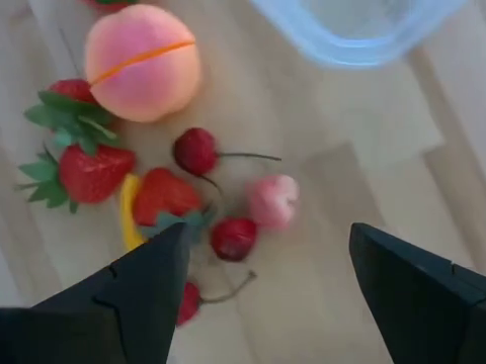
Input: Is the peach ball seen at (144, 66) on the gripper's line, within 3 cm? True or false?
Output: False
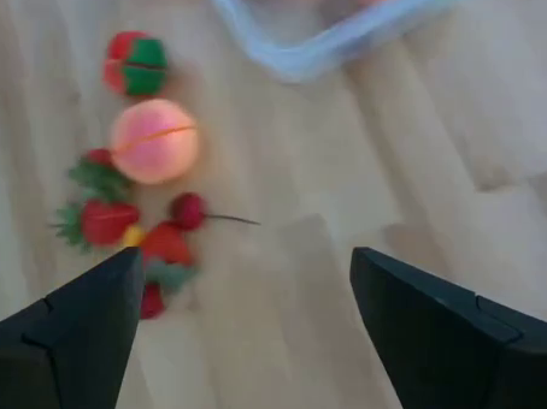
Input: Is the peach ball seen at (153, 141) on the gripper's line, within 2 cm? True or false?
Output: False
